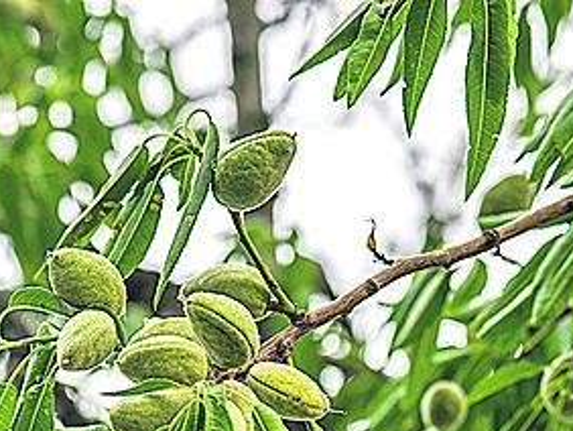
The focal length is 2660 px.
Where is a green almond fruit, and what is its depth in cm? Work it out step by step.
Position in the image: (234, 285)
Endpoints: (187, 281), (271, 297)
Apparent size = sqrt((271 - 187)**2 + (297 - 281)**2) = 86 px
Real size ~ 3.5 cm
Distance from the camera = focal length * real size / apparent size = 2660 * 3.5 / 86 = 108.3 cm
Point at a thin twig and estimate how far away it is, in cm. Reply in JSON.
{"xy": [508, 230], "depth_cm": 120.2}
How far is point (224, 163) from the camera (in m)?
1.107
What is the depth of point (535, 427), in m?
1.573
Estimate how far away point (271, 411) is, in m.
1.056
